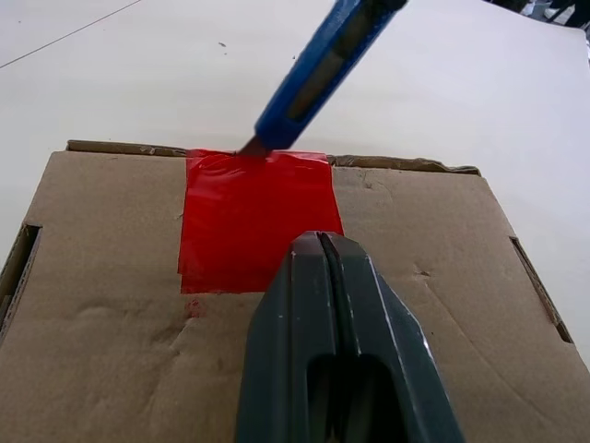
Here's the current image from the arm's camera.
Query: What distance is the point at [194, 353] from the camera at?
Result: Roughly 8.0 centimetres.
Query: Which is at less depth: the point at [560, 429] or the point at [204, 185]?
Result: The point at [560, 429].
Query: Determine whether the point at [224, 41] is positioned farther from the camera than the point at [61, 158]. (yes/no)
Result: Yes.
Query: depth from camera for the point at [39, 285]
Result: Roughly 8.4 centimetres.
